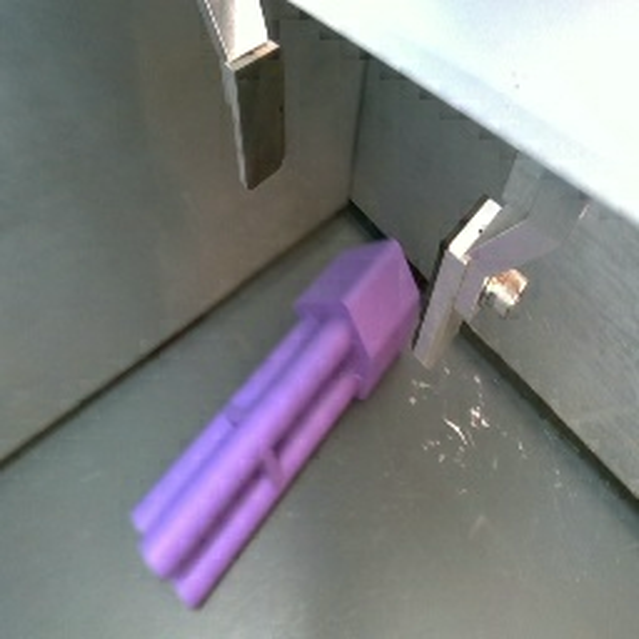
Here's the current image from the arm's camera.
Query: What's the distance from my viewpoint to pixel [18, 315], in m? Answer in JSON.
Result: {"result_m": 0.188}
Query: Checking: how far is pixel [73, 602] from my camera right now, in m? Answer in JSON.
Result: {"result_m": 0.170}
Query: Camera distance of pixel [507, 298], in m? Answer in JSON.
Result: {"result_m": 0.109}
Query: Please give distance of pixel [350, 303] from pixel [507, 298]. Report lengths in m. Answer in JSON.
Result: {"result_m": 0.080}
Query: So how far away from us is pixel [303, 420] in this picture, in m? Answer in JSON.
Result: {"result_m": 0.189}
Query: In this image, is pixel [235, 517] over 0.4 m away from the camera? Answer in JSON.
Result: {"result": false}
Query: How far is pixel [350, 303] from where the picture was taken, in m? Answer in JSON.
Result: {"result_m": 0.180}
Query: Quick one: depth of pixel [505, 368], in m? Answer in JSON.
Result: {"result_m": 0.229}
